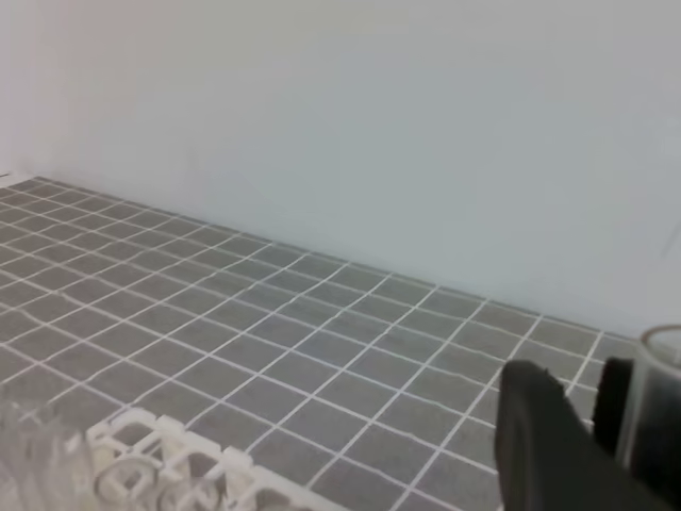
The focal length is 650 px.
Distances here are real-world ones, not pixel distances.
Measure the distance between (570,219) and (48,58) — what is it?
0.63m

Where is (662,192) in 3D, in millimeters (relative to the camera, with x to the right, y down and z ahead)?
(241, -59, 473)

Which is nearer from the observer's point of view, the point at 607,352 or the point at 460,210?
the point at 607,352

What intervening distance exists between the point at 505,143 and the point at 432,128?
0.06 meters

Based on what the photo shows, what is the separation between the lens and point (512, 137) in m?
0.52

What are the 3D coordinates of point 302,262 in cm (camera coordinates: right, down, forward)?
(-2.6, -1.1, 63.5)

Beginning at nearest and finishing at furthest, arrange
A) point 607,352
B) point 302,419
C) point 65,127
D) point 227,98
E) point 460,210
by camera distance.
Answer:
point 302,419, point 607,352, point 460,210, point 227,98, point 65,127

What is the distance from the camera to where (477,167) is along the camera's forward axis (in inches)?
21.27

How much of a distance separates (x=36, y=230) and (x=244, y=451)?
0.44 meters

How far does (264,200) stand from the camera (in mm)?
681

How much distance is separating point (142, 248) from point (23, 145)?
33.9 centimetres

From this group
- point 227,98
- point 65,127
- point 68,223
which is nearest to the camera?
point 227,98

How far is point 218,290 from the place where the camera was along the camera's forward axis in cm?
57.8

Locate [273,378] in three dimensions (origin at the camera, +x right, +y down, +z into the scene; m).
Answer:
(-0.039, 0.073, 0.454)

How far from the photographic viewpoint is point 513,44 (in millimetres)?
488

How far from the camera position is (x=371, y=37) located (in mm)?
545

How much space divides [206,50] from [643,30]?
1.296 feet

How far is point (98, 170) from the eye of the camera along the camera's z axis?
2.664ft

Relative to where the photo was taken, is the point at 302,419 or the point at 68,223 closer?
the point at 302,419

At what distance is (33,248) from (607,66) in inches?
21.64

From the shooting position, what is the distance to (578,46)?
46.5 centimetres

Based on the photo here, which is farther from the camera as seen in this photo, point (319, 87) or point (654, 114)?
point (319, 87)

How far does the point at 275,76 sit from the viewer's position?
2.010ft
